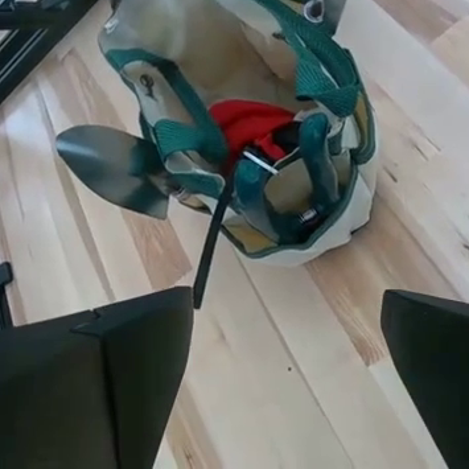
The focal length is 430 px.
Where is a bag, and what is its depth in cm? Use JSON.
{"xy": [229, 60], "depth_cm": 36.2}
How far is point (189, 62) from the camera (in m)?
0.34
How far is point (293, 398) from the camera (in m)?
0.32
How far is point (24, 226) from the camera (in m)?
0.51
